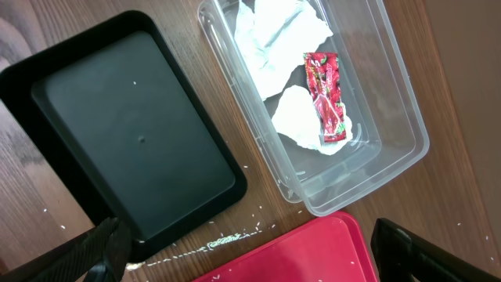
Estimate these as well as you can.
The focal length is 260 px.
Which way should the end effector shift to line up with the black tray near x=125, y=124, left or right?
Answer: Left.
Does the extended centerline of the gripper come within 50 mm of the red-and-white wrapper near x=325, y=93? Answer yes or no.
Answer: No.
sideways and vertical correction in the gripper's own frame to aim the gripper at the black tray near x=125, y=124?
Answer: Left by 16.7 cm, down by 5.7 cm.
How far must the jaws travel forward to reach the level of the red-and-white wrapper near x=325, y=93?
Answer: Around 29.7 cm.
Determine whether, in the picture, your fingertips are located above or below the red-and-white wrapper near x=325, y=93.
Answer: Below.
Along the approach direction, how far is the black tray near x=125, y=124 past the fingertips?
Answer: Around 24.2 cm.
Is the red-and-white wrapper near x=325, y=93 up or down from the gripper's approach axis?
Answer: Down.
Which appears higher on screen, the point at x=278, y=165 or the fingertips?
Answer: The point at x=278, y=165.
